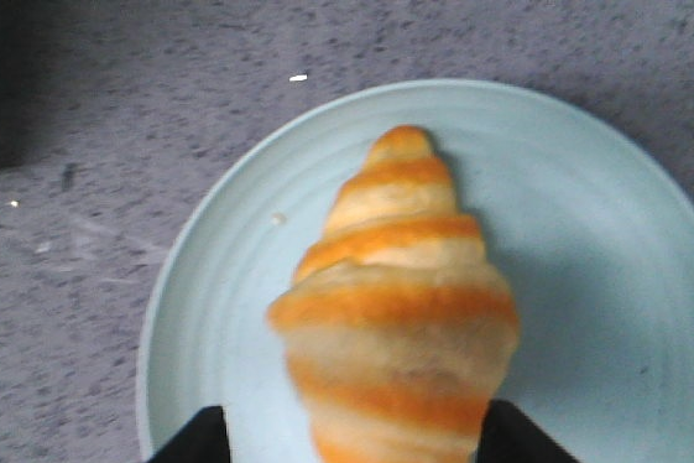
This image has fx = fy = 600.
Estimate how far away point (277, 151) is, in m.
0.223
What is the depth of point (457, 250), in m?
0.199
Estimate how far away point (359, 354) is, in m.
0.187
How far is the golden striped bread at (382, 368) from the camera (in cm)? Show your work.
True size ≈ 7.7 cm
Edges: (302, 398), (518, 319)
Size in pixels = sqrt((518 - 302)^2 + (398 - 319)^2) = 230 px
Distance from the camera = focal length * true size / size in pixels = 600 * 7.7 / 230 = 20.1 cm
